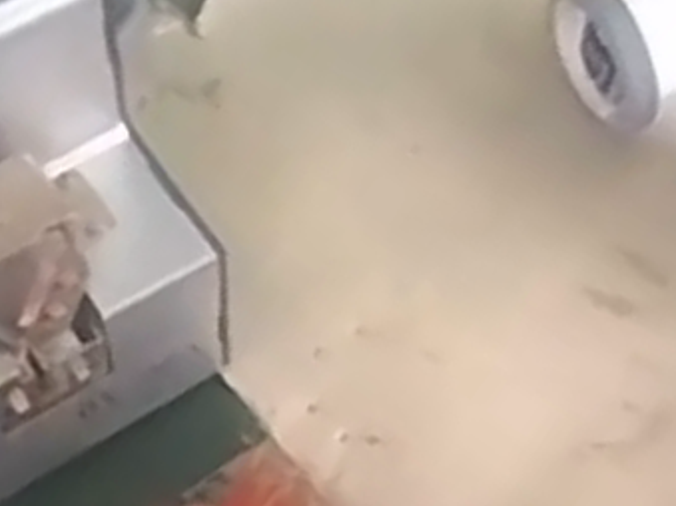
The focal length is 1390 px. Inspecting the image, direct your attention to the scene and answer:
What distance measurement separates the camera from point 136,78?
0.526 m

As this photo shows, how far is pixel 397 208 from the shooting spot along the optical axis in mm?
499

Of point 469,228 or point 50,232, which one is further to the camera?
point 469,228

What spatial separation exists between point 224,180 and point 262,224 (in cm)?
2.1

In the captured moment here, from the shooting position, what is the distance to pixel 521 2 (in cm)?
54.1

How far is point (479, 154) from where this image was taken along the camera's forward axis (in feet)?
1.687

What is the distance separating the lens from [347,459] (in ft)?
1.469

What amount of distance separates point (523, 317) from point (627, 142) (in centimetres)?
8.1

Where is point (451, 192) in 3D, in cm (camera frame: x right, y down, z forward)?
(4.0, -2.2, 50.4)

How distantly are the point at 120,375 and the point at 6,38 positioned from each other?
0.380ft

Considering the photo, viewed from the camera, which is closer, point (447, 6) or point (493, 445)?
point (493, 445)

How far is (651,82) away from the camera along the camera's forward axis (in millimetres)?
483

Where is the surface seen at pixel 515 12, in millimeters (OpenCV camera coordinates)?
(67, -92, 540)

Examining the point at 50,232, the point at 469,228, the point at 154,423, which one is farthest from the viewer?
the point at 469,228

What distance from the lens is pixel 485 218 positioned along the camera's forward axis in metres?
0.499

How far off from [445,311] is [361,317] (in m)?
0.028

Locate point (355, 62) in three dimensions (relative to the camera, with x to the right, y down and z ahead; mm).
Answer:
(7, -73, 531)

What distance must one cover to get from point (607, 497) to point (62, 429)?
16.8 centimetres

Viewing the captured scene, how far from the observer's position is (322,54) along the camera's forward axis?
531 mm

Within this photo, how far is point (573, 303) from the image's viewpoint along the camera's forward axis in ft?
1.584

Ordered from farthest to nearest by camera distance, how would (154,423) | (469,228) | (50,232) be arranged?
(469,228), (154,423), (50,232)

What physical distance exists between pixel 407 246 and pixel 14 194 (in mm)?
164

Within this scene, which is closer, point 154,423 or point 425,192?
point 154,423
